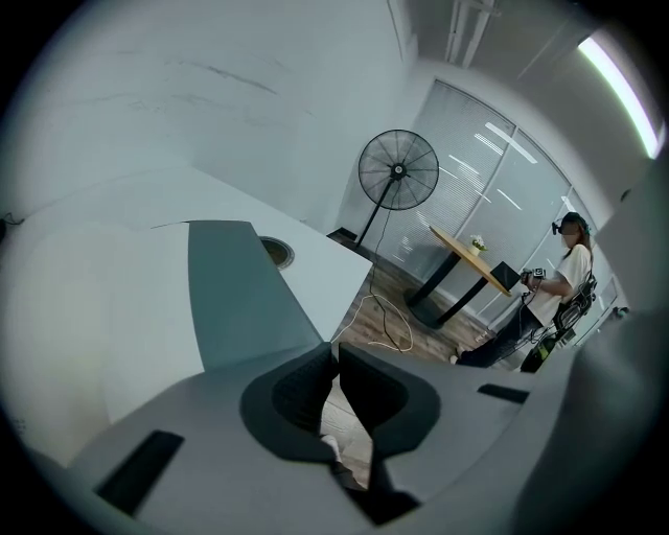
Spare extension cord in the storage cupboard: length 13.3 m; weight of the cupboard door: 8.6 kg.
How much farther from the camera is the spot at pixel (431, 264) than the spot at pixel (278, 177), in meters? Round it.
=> About 1.3 metres
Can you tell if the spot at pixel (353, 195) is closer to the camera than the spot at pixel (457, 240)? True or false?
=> False
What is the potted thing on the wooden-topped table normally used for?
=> Decorating a room
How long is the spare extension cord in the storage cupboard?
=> 13.3 m
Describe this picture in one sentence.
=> A fisheye view past a gripper with dark jaws shows a white table, a black standing fan, a small wooden-topped table with a plant on it, and a person wearing headgear near a glass wall with blinds.
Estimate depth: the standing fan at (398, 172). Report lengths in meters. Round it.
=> About 1.4 metres
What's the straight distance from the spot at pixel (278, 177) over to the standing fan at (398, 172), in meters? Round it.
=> About 1.2 metres
